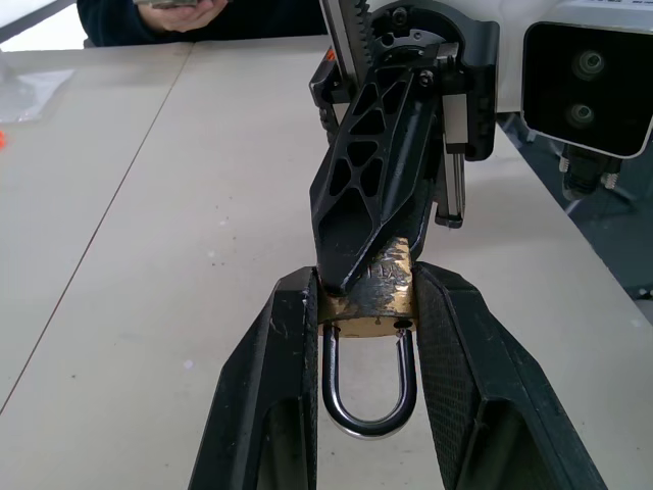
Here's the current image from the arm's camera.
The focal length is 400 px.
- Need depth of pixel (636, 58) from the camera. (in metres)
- Looks like 0.110 m.
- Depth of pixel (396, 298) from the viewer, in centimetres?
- The camera is 9.1 cm from pixel (396, 298).
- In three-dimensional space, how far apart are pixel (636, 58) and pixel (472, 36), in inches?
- It's about 1.7 in.
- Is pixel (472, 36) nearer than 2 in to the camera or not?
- nope
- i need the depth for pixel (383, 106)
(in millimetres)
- Roughly 115 mm from the viewpoint.
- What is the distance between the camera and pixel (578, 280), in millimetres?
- 275 mm.
